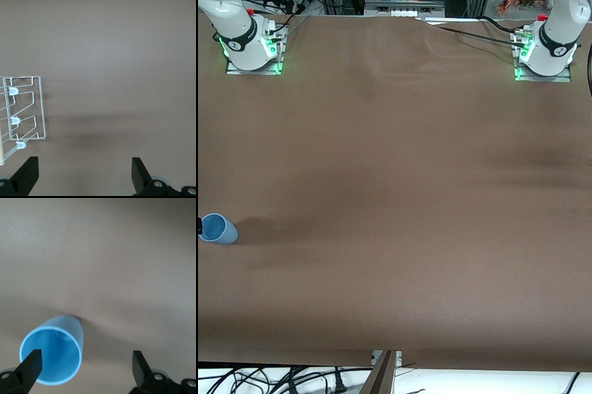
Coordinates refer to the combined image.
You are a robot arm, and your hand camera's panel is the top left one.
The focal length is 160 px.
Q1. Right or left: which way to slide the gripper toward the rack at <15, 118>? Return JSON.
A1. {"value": "left"}

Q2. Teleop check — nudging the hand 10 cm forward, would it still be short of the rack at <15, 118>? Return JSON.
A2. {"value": true}

